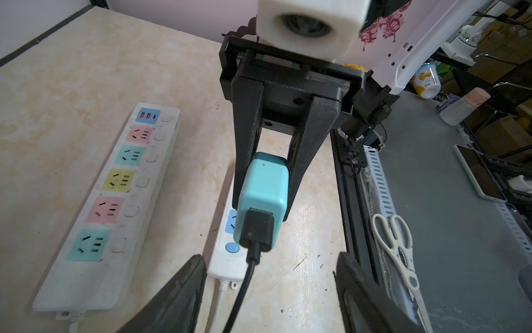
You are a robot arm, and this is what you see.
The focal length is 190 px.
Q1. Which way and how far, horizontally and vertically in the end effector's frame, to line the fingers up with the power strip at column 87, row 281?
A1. The gripper should go 20.6 centimetres left and 12.5 centimetres down.

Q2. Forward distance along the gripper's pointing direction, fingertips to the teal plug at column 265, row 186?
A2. 2.3 centimetres in the pointing direction.

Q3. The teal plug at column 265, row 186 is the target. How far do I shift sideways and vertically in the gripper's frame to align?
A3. The sideways and vertical offset from the gripper's axis to the teal plug at column 265, row 186 is 0.1 centimetres left and 2.9 centimetres up.

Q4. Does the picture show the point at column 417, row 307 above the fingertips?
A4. No.

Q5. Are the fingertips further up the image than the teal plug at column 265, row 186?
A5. No.

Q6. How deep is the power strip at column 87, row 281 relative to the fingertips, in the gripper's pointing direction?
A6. 7.3 centimetres ahead.

